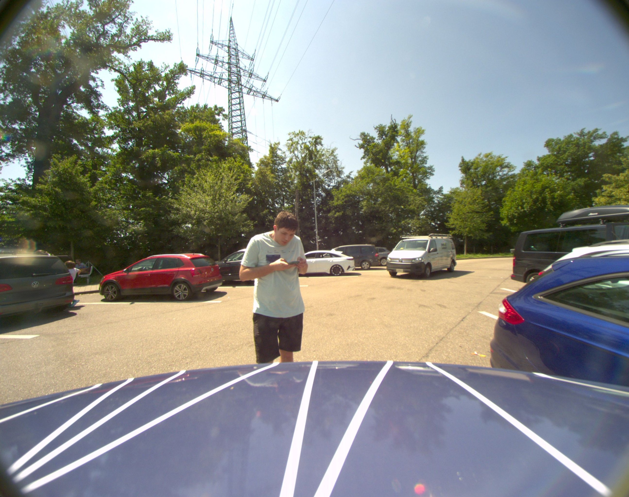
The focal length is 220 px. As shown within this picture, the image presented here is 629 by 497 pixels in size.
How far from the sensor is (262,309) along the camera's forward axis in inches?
71.2

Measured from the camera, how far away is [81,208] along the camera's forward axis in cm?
1168

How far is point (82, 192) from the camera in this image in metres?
12.3

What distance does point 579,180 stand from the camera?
141 ft

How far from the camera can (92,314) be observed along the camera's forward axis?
626 centimetres

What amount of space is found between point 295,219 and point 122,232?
55.9ft

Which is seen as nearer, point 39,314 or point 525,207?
point 39,314

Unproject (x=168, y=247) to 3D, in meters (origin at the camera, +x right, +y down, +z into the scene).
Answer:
(-13.48, -0.33, 20.21)

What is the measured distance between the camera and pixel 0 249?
14.8 meters

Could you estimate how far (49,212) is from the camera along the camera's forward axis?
37.4ft

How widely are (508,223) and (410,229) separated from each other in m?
10.7

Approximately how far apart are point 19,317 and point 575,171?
75.1 m

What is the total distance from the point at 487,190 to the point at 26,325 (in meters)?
45.9

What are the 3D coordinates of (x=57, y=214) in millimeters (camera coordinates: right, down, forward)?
(-12895, -1840, 11038)

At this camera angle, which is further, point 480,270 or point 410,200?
point 410,200

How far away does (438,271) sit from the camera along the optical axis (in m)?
11.0

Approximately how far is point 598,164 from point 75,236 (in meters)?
84.5

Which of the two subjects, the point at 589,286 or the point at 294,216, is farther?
the point at 294,216

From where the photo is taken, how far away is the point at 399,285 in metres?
9.22

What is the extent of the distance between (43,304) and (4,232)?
1835 cm

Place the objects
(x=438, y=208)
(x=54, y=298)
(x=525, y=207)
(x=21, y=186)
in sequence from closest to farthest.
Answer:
(x=54, y=298) < (x=21, y=186) < (x=525, y=207) < (x=438, y=208)

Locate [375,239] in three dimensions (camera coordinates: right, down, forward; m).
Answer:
(7.31, -1.36, 27.08)

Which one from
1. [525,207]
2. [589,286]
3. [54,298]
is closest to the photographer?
[589,286]
